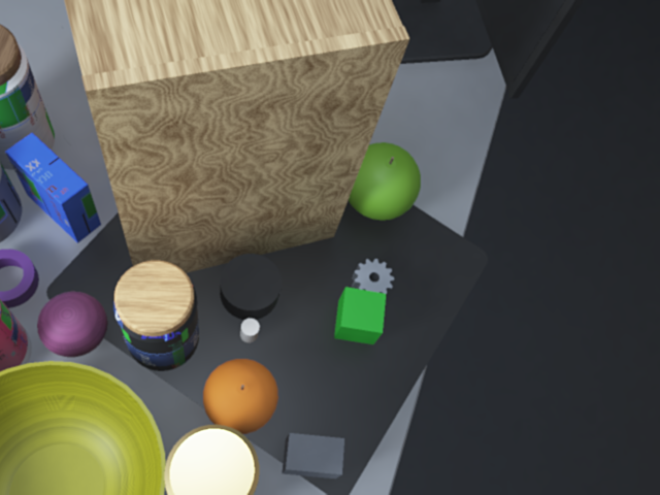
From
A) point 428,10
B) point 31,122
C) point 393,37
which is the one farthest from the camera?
point 428,10

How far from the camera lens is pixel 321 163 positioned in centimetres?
55.6

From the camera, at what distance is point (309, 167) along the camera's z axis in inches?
21.89

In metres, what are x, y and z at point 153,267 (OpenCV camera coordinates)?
(-0.138, 0.016, 0.546)

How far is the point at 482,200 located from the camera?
58.40 inches

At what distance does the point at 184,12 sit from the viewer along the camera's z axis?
1.377ft

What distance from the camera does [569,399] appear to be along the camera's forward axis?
4.371 feet

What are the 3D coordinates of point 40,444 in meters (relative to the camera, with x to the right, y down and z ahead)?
(-0.242, 0.166, 0.590)

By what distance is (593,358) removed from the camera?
1.375 metres

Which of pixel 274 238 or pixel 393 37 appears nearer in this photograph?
pixel 393 37

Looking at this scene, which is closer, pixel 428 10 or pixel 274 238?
pixel 274 238

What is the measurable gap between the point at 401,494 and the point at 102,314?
78.3cm

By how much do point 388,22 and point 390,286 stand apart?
0.302 meters

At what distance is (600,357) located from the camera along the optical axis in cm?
137.8

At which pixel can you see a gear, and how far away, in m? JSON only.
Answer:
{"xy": [373, 273], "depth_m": 0.690}

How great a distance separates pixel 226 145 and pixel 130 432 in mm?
262

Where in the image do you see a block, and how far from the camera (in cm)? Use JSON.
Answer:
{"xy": [314, 456], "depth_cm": 59.0}

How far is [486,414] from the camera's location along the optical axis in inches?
51.00

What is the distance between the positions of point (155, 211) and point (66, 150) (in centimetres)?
22.3
